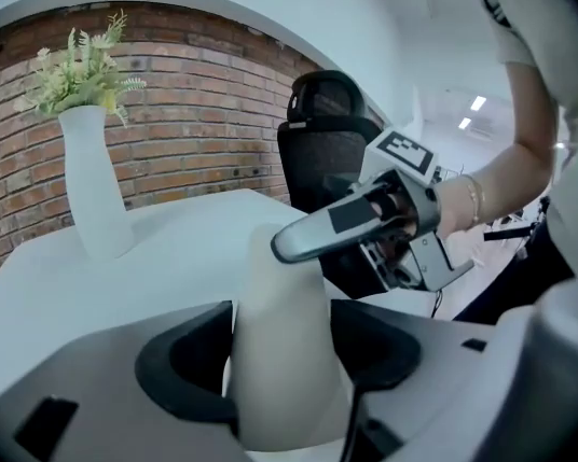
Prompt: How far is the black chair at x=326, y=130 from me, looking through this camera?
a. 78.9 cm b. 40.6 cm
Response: b

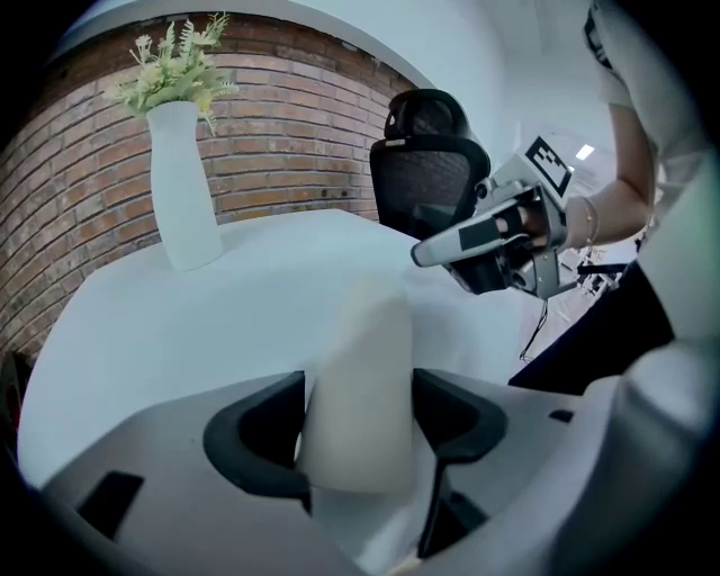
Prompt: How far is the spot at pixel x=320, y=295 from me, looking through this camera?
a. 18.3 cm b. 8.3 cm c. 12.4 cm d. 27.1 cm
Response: a

